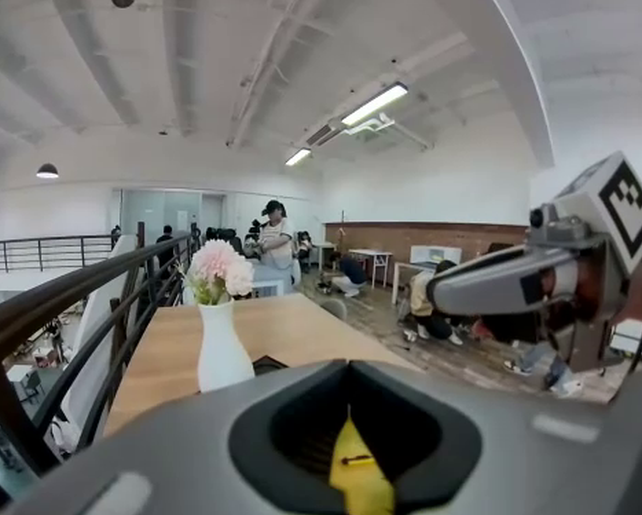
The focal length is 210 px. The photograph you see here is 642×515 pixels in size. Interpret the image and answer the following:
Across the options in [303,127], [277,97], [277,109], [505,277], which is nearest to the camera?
[505,277]

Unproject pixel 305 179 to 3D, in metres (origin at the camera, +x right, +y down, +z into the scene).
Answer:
(-0.478, -2.339, 6.049)

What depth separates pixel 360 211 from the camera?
4.941 metres

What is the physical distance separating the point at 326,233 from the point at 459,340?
494.5 centimetres

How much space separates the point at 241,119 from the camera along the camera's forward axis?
12.156 feet

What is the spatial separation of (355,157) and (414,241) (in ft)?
8.955

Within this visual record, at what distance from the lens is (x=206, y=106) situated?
3526 mm

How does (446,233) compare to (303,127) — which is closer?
(446,233)

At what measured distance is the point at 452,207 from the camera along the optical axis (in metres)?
3.001

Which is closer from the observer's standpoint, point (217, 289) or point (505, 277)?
point (505, 277)

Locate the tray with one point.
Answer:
[366,490]

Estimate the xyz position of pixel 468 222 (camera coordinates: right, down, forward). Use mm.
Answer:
(2322, -566, 2800)

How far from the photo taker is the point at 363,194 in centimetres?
481.1

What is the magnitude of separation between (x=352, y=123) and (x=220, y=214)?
4921 mm

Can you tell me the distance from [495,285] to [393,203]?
172.18 inches

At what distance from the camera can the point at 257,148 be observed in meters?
5.385

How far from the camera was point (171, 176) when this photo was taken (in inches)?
189.13

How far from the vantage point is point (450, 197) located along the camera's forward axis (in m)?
3.025
